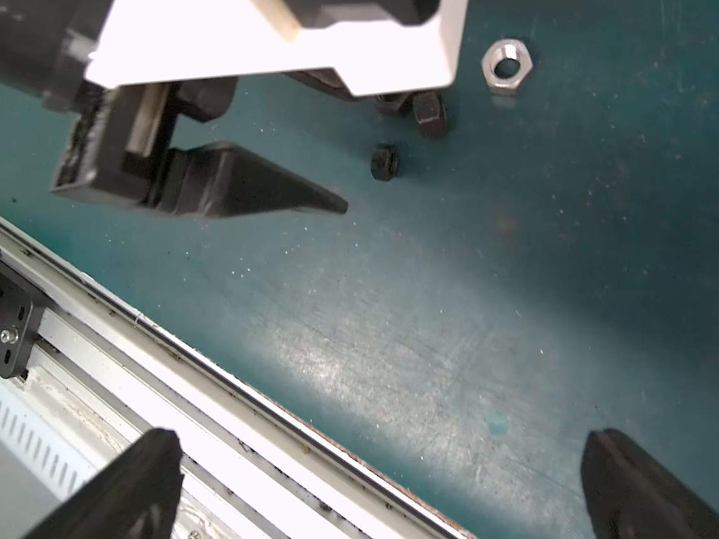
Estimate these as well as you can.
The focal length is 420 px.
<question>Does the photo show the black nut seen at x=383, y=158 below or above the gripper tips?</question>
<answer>Above.</answer>
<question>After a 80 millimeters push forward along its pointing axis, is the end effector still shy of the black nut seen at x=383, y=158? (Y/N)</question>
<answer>Y.</answer>
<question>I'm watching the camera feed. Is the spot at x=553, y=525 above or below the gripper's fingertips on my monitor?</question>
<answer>Below.</answer>
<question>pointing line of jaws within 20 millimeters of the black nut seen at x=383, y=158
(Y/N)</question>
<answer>Y.</answer>
